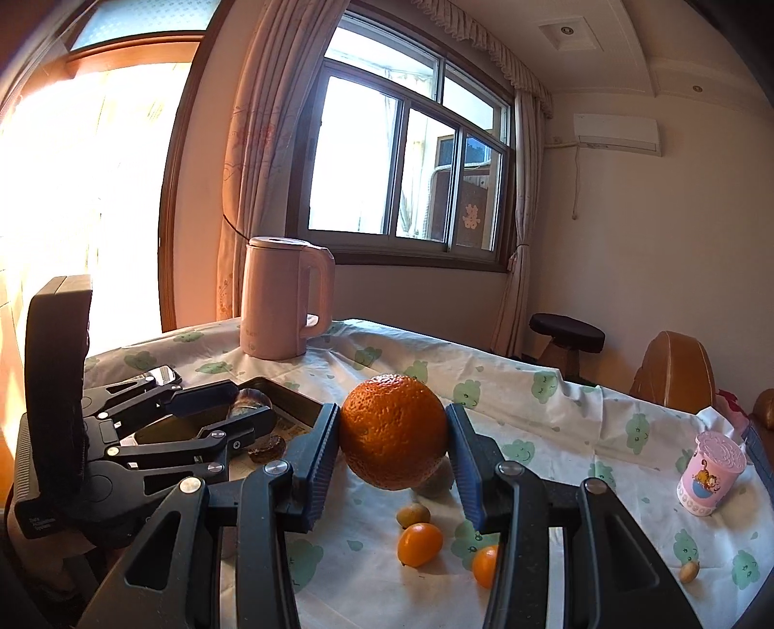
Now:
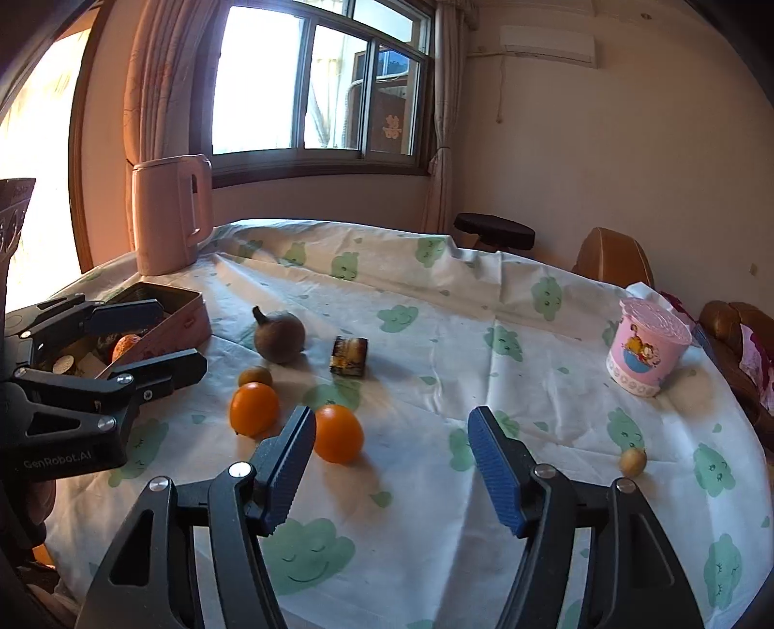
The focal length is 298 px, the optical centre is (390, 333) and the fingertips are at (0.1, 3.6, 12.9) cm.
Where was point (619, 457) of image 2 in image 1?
[679, 569]
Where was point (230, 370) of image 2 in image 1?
[378, 498]
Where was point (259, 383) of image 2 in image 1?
[425, 524]
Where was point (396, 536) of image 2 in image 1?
out of view
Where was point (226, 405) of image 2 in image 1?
[387, 536]
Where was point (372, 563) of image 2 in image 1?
out of view
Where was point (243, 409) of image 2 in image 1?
[412, 546]
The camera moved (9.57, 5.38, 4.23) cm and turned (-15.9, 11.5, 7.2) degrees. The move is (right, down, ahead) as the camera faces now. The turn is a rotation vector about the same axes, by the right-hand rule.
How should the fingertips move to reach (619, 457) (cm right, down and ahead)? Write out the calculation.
In image 1: (679, 569)
Lens distortion: too large to triangulate
Depth by eye ~ 17.9 cm
Right of the camera ~ 19.4 cm
Down from the camera ~ 10.5 cm
Offset = (right, down, depth) - fingertips = (19.4, 10.5, 17.9) - (0.1, 3.6, 12.9) = (19.3, 6.9, 5.0) cm
If I closed now, would that point be between the fingertips? no
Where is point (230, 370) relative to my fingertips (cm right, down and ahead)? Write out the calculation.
In image 1: (378, 498)
Lens distortion: too large to triangulate
Depth by eye ~ 24.0 cm
Right of the camera ~ -14.5 cm
Down from the camera ~ 3.4 cm
Offset = (right, down, depth) - fingertips = (-14.5, 3.4, 24.0) - (0.1, 3.6, 12.9) = (-14.6, -0.2, 11.1) cm
If I closed now, would that point be between the fingertips? no
